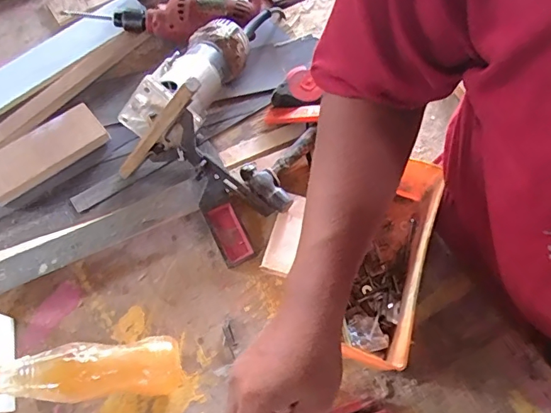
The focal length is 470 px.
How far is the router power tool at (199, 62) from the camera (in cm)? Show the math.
Edges: (227, 19), (140, 138)
Physical span across the view ~ 19.1 cm
Span in pixels = sqrt((227 - 140)**2 + (138 - 19)**2) = 147 px
Distance from the camera = focal length * physical span / span in pixels = 470 * 19.1 / 147 = 61.1 cm
